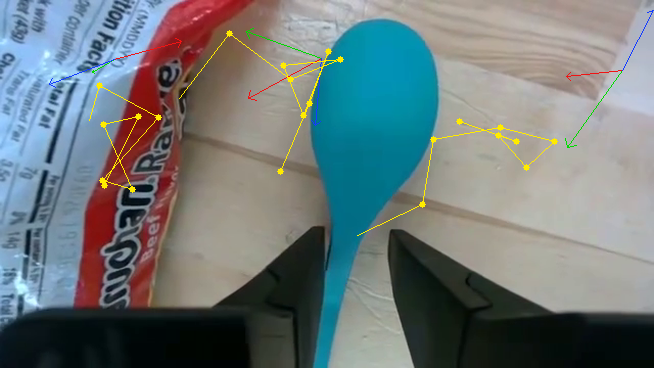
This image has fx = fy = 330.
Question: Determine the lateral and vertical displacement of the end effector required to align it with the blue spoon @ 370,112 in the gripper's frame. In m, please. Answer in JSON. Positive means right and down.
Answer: {"right_m": 0.003, "down_m": -0.041}

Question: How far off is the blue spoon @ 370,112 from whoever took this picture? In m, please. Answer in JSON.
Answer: {"value_m": 0.100}

